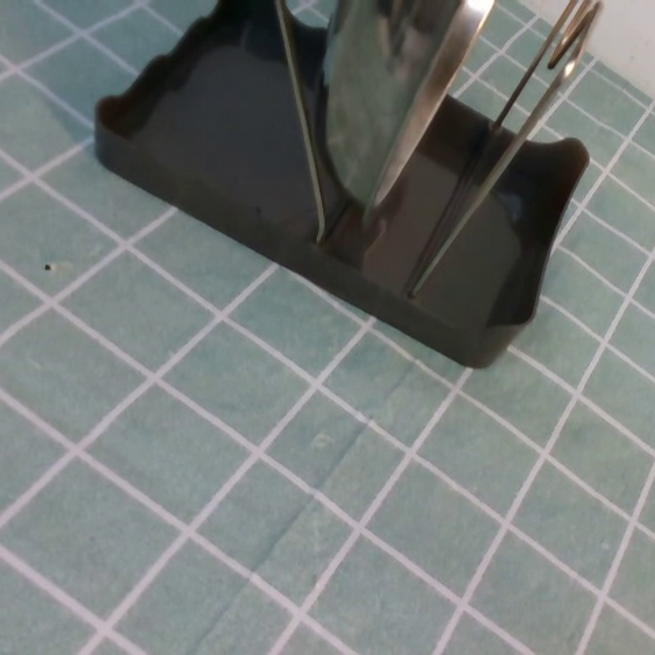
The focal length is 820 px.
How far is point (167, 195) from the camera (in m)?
0.36
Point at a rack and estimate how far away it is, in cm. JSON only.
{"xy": [204, 130], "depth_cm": 38.9}
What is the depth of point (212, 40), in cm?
42.1
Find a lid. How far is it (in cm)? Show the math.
Location: (388, 82)
Edge pixels: (325, 53), (434, 114)
Size in pixels = sqrt((434 - 325)^2 + (114 - 53)^2) = 125 px
Actual size ≈ 4.0 cm
Depth = focal length * actual size / size in pixels = 820 * 4.0 / 125 = 26.2 cm
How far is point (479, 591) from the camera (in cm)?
31.9
